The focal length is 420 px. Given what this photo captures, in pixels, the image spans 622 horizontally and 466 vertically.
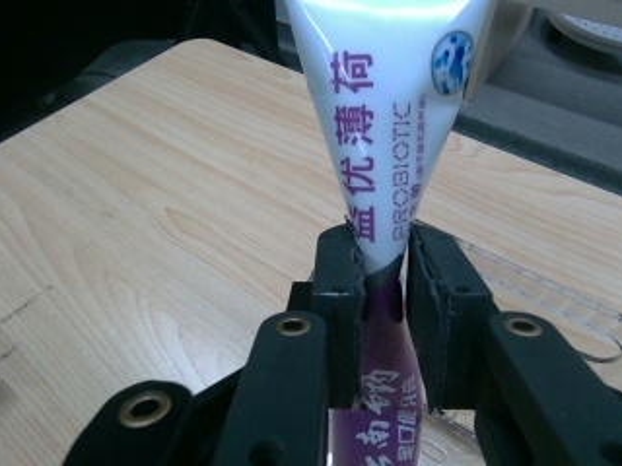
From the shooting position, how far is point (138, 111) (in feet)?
1.188

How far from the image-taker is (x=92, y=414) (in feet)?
0.692

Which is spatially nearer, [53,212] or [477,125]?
[53,212]

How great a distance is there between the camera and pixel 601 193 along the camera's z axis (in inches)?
10.85

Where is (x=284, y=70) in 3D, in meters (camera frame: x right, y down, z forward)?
(-0.023, -0.149, 0.390)

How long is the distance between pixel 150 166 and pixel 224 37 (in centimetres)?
117.3

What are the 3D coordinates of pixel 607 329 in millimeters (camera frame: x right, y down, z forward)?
(163, 53, 218)

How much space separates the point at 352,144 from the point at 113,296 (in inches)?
8.53

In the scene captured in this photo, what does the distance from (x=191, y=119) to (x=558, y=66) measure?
147.9 centimetres

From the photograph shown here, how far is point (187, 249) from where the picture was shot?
26.8 centimetres

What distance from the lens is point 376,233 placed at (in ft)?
0.286

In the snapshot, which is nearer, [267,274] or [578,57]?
[267,274]

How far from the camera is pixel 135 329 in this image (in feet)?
0.778

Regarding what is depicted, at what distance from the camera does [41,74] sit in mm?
1290

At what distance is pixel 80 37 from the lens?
1310mm

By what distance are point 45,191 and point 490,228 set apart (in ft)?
1.001

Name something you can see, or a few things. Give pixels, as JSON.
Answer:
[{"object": "clear plastic container", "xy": [558, 303]}]

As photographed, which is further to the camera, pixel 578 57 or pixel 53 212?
pixel 578 57
